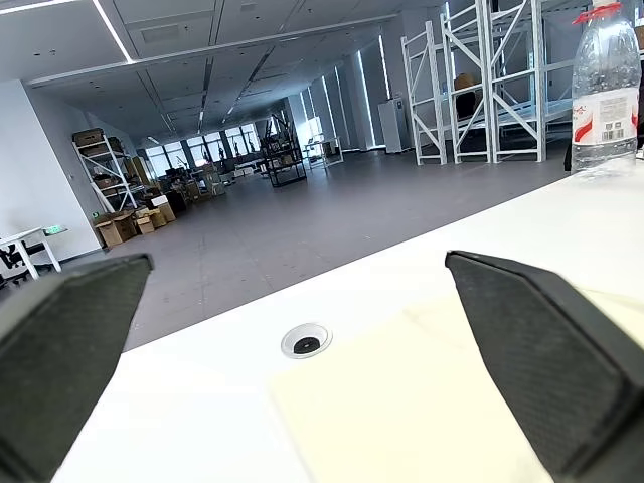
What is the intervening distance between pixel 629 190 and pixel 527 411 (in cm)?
68.1

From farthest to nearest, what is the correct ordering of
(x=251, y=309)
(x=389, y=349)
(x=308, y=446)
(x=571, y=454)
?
(x=251, y=309), (x=389, y=349), (x=308, y=446), (x=571, y=454)

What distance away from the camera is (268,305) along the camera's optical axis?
447mm

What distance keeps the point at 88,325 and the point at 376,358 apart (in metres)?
0.273

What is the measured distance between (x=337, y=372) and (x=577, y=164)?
26.53 inches

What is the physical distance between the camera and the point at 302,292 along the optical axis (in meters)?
0.463

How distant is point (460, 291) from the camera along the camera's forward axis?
9.0 cm

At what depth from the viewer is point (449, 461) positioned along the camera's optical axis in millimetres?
197

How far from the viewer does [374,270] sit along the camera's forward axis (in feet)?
1.584

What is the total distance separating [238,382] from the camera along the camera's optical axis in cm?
31.0

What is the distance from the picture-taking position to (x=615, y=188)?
0.542 meters

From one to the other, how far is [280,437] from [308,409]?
32mm

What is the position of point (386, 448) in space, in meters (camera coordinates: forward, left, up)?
(0.214, -0.047, -0.136)

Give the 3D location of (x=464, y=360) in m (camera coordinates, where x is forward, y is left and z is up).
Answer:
(0.275, -0.130, -0.095)

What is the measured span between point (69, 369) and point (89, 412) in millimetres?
13

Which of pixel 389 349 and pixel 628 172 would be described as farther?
pixel 628 172

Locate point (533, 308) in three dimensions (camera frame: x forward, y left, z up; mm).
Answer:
(61, -43, -11)

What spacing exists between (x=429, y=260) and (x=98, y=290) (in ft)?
1.524

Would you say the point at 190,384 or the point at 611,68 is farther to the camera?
the point at 611,68

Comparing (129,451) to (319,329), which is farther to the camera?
(319,329)

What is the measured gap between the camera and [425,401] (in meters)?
0.244

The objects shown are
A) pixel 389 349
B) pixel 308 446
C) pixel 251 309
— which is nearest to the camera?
pixel 308 446

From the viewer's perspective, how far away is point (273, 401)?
27.7 cm
